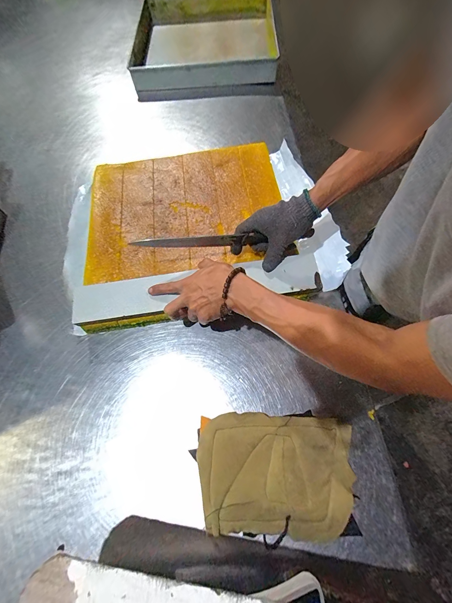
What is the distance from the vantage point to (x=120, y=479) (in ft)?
1.373

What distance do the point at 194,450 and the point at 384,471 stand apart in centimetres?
29.2

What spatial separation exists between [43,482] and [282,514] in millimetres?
371

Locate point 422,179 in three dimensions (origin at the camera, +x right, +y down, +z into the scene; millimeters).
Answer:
(211, -130, 287)

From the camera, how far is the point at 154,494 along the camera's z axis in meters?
0.410

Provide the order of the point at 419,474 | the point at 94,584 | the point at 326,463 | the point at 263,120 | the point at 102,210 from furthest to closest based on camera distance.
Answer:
1. the point at 419,474
2. the point at 263,120
3. the point at 102,210
4. the point at 326,463
5. the point at 94,584

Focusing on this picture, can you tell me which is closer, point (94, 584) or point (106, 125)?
point (94, 584)

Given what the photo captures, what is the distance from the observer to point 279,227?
1.444 feet

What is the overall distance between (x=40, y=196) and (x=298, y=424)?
800mm

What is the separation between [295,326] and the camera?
33.6 centimetres

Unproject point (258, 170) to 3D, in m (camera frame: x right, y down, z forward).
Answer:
(0.077, -0.311, 0.632)

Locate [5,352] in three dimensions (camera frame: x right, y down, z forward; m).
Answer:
(-0.421, 0.097, 0.503)

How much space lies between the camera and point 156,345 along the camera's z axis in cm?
49.8

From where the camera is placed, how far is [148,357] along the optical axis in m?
0.490

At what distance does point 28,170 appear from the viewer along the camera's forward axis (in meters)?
0.723

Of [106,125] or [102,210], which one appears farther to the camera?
[106,125]

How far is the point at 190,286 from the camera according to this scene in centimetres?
42.6

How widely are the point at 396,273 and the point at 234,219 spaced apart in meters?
0.324

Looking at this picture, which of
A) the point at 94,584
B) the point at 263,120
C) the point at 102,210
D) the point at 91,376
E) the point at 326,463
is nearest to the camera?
the point at 94,584

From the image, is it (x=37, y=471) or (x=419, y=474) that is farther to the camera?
(x=419, y=474)

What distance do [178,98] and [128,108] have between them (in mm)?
155

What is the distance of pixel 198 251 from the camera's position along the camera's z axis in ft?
1.753

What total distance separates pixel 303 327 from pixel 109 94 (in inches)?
38.97
